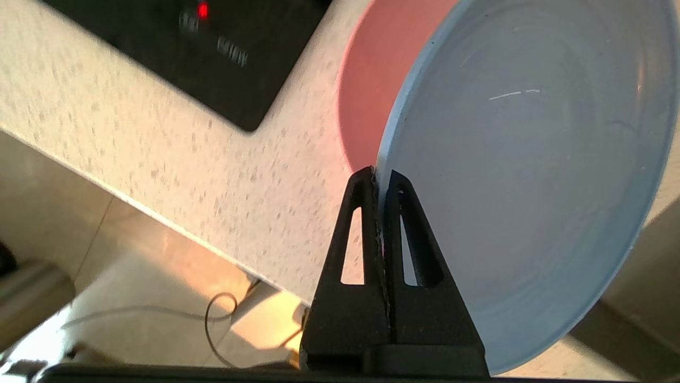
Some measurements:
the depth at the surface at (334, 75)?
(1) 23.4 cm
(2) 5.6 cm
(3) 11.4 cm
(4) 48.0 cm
(1)

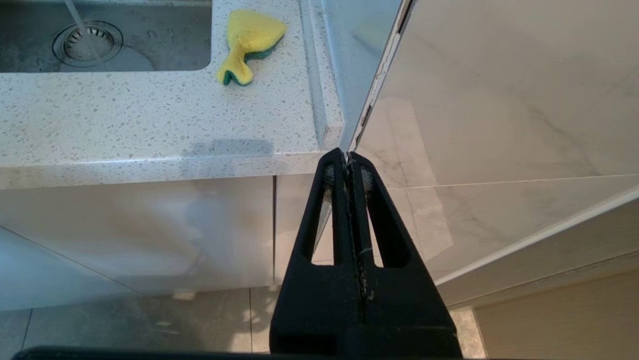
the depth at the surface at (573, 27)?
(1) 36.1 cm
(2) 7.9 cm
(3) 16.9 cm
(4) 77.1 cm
(3)

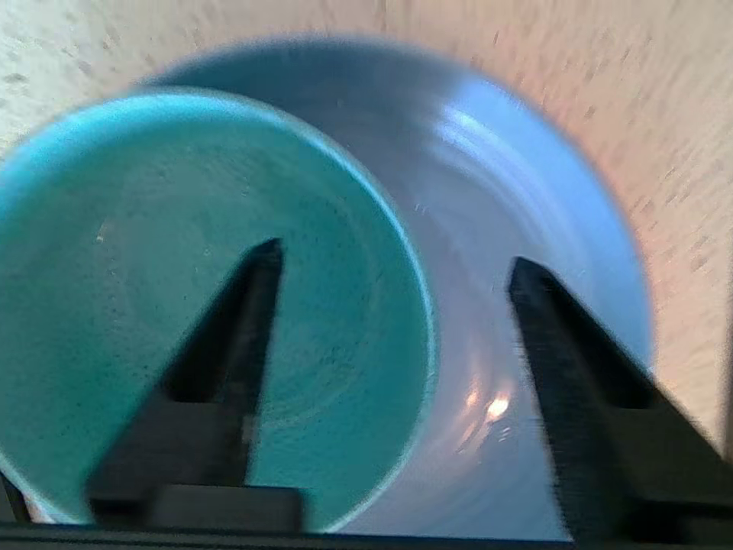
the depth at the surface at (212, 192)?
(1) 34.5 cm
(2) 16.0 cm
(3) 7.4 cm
(2)

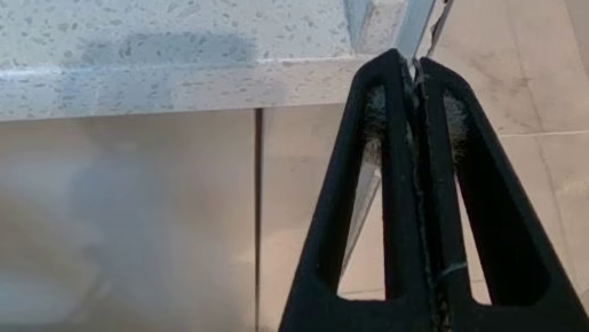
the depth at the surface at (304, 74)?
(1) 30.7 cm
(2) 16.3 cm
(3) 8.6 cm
(1)

